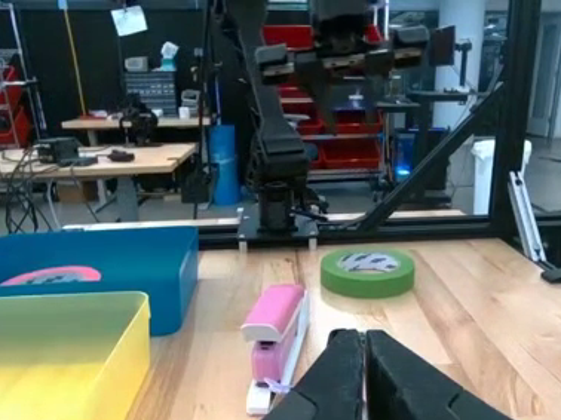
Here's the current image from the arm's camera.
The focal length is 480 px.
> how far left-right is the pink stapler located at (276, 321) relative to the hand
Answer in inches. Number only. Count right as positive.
-1.7
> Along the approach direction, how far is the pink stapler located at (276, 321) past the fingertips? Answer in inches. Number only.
8.5
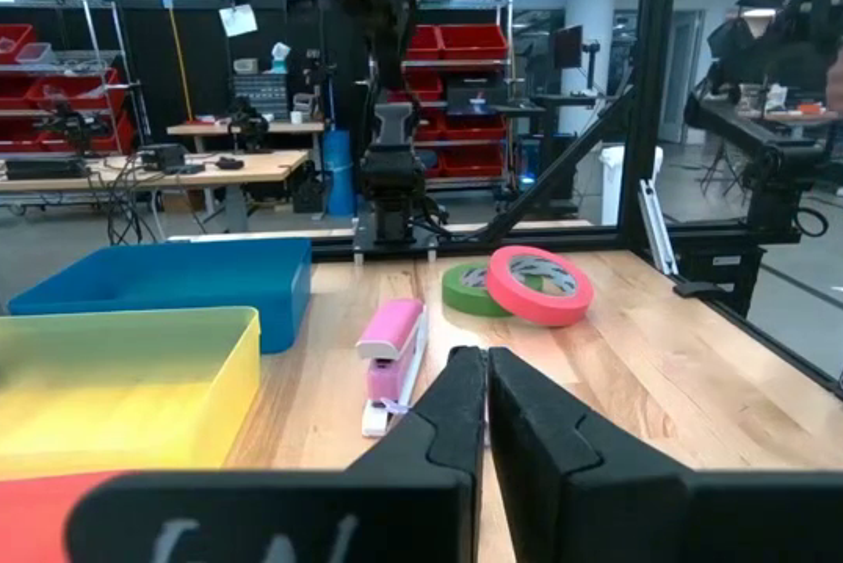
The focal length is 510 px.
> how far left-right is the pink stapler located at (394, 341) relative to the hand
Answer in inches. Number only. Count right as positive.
-1.7
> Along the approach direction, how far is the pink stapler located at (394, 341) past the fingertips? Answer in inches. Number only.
8.3
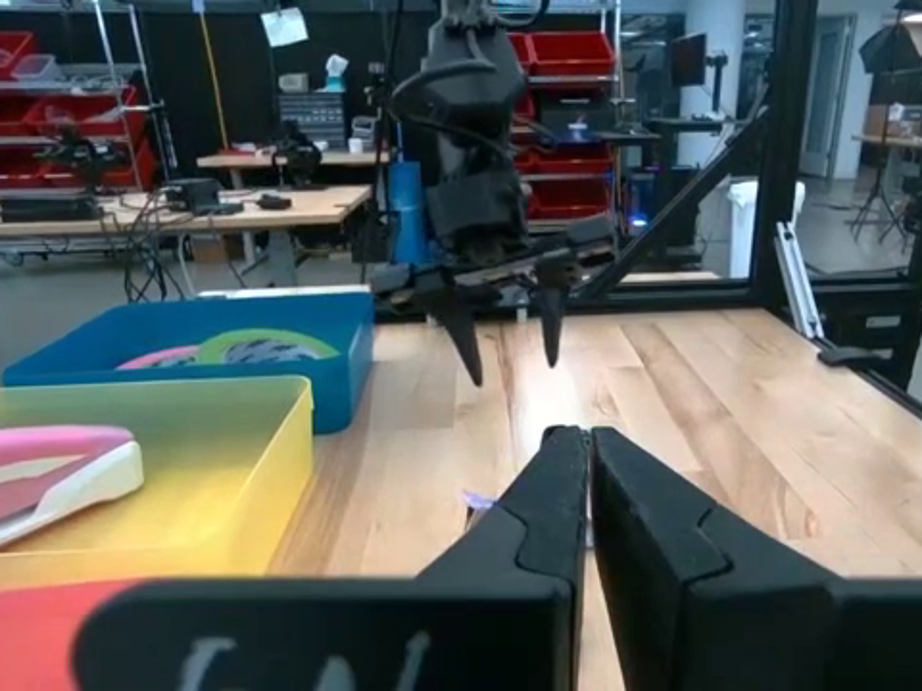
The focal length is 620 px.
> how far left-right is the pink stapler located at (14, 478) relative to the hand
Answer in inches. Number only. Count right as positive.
-12.4
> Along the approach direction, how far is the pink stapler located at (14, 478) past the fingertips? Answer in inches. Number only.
8.5
